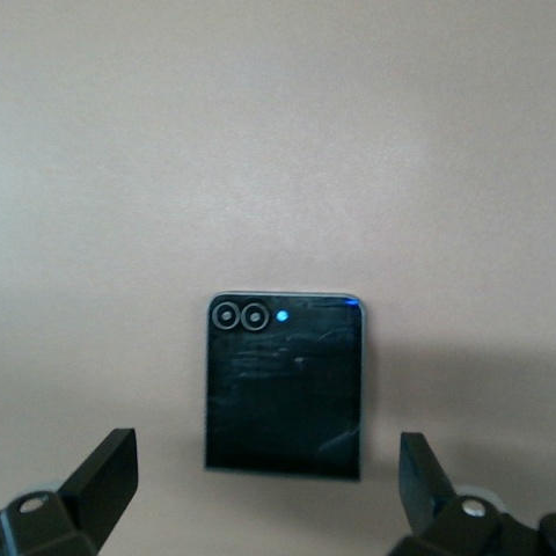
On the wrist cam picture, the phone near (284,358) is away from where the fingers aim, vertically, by 0.8 inches up.
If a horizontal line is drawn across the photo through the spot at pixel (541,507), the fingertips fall above it.
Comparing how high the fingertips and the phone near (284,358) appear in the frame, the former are lower.
